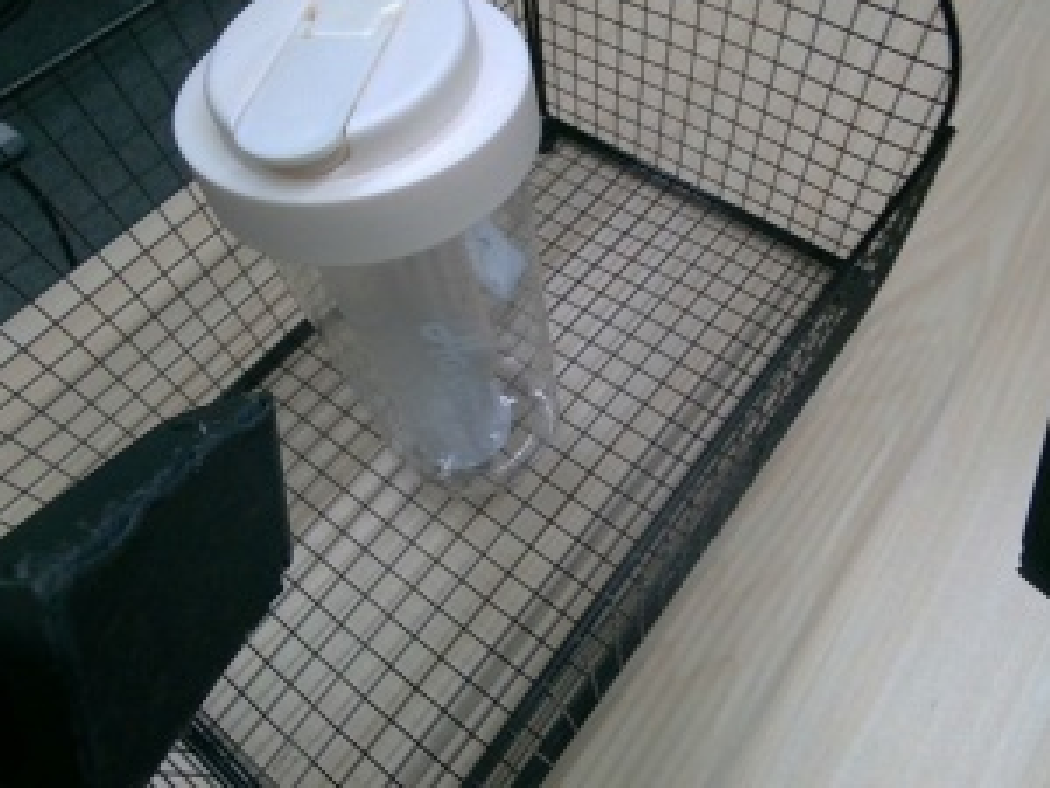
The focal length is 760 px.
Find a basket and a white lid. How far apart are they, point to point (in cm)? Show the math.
Basket: at (488, 583), depth ≈ 29.8 cm
White lid: at (358, 127), depth ≈ 15.3 cm
Offset across the image ≈ 13.3 cm
Depth offset = 29.8 − 15.3 = 14.5 cm
Distance = √(offset across the image² + depth offset²) = √(13.3² + 14.5²) = 19.7 cm
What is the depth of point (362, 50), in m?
0.165
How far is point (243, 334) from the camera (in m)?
0.363
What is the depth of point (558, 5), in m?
0.487
